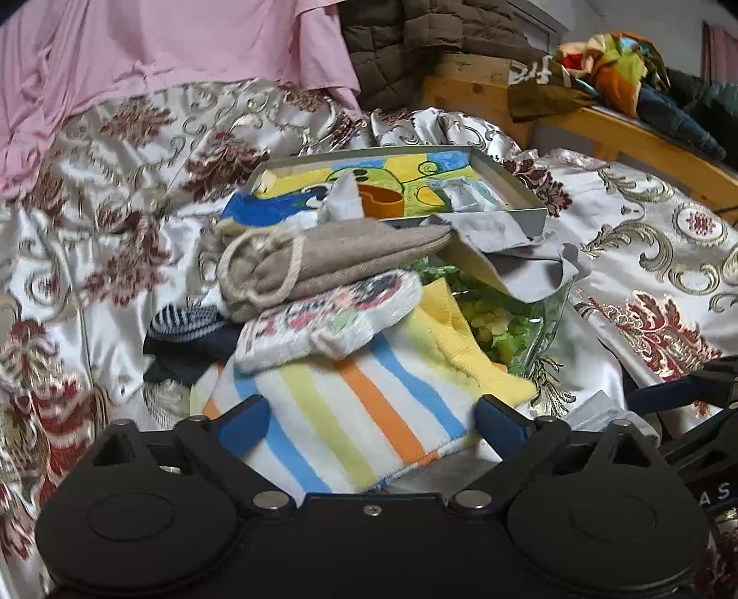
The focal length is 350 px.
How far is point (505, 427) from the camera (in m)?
0.115
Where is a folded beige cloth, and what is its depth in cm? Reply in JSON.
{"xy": [331, 258], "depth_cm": 18.4}
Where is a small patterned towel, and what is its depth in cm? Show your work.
Pixel: (323, 318)
Endpoints: (234, 357), (421, 296)
Span in the image = √((421 − 234)² + (357 − 296)²) = 197 px
True span ≈ 9.7 cm
Depth = focal length × true span / span in the image = 350 × 9.7 / 197 = 17.2 cm
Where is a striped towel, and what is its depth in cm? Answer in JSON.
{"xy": [351, 414], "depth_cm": 14.8}
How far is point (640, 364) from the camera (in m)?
0.222
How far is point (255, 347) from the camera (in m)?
0.158
